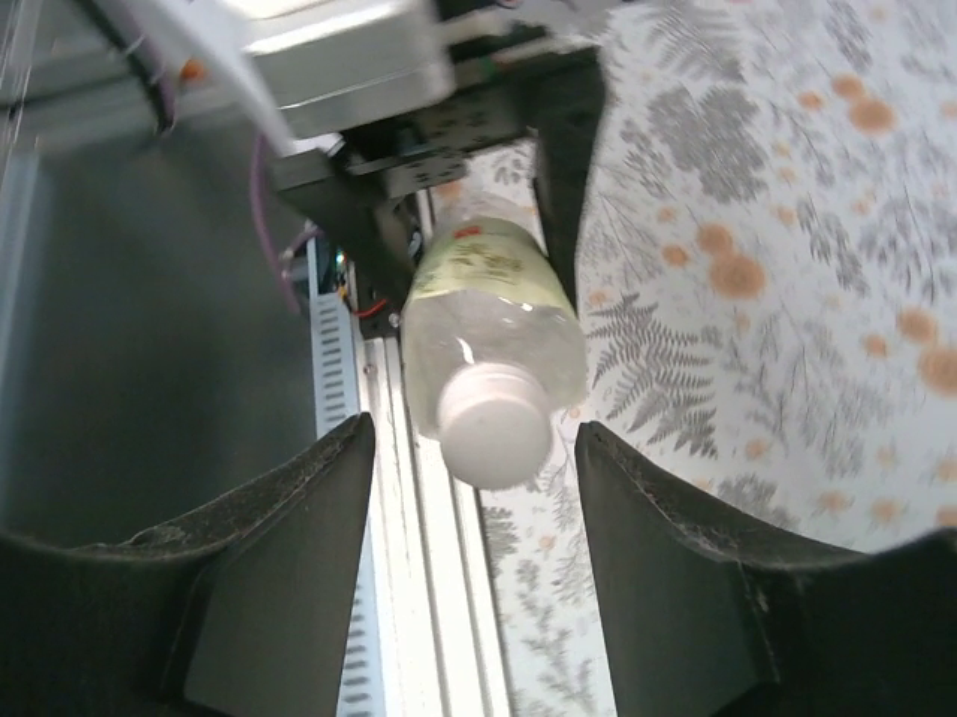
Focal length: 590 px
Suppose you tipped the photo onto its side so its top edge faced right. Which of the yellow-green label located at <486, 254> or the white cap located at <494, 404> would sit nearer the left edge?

The white cap

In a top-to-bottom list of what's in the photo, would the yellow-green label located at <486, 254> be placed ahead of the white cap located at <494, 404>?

Yes

